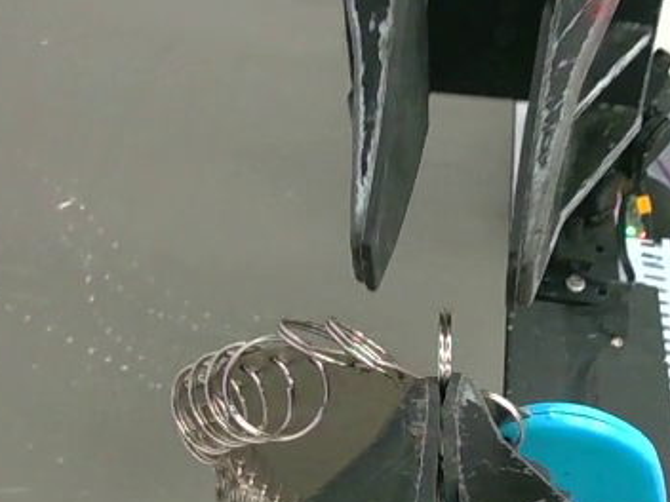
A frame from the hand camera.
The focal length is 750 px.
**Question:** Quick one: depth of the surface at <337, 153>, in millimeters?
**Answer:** ~589mm

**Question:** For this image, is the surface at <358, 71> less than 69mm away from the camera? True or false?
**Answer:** False

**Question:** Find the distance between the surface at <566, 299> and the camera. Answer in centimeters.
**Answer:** ~50.9cm

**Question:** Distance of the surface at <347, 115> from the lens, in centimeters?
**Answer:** ~61.5cm

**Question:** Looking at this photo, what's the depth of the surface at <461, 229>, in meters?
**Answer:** ~0.553m

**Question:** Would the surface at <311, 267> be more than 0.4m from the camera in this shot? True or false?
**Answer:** True

